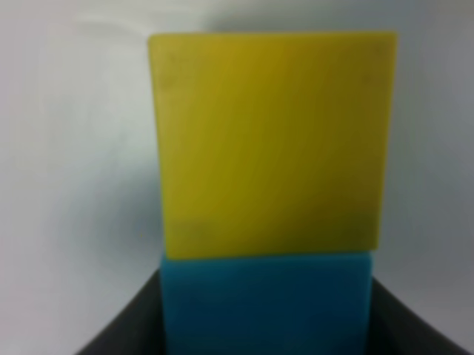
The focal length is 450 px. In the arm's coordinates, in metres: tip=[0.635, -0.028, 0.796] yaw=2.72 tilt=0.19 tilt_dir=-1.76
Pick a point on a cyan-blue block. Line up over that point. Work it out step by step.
Cyan-blue block: pixel (266, 303)
Where the gripper would land: (247, 290)
Offset right in the image ≈ 0.003 m
Offset up in the image ≈ 0.007 m (measured parallel to the ground, though from here the point appears below the landing spot)
Image right, in the arm's axes = (cos(yaw), sin(yaw)) = (cos(2.72), sin(2.72)) = (-0.912, 0.409)
Image up, in the arm's axes = (-sin(yaw), cos(yaw)) = (-0.409, -0.912)
Move = offset right × image right + offset up × image up = 0.003 × (-0.912, 0.409) + 0.007 × (-0.409, -0.912) = (-0.006, -0.005) m
Goal = tip + move = (0.635, -0.028) + (-0.006, -0.005) = (0.629, -0.033) m
Distance to move = √((-0.006)² + (-0.005)²) = 0.008 m
Already lined up (within 0.02 m)? 0.008 < 0.02, so yes
